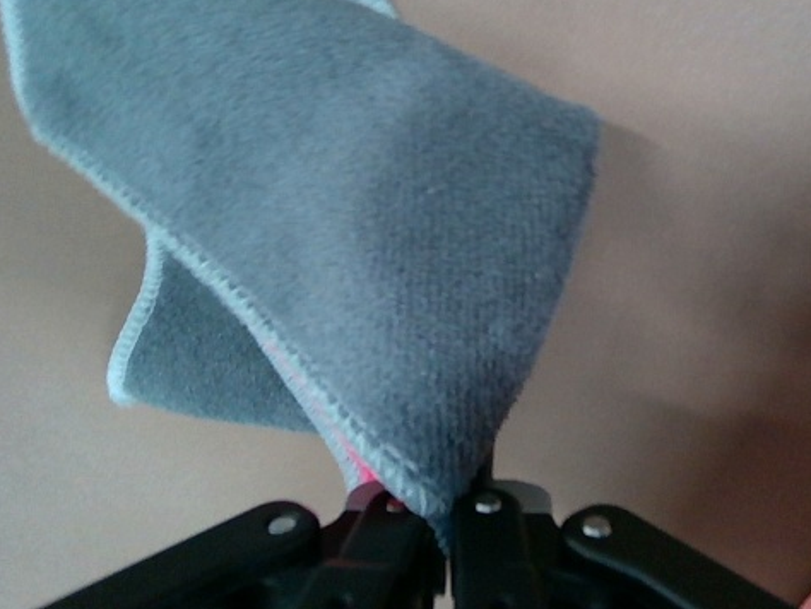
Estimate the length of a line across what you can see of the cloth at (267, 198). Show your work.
Real span ≈ 13.4 cm
Opposite edges: (14, 86), (548, 323)
Span in the image = sqrt((548 - 14)^2 + (323 - 86)^2) = 584 px
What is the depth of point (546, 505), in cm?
18.1
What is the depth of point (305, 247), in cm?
13.7
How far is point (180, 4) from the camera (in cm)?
15.5
